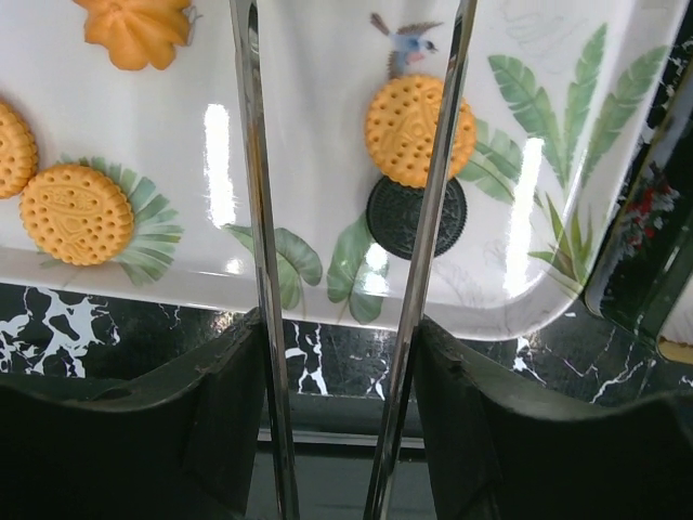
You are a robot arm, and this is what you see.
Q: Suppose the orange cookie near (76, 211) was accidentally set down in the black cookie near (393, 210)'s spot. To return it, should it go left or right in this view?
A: Left.
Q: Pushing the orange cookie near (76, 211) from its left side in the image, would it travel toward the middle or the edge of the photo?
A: The middle.
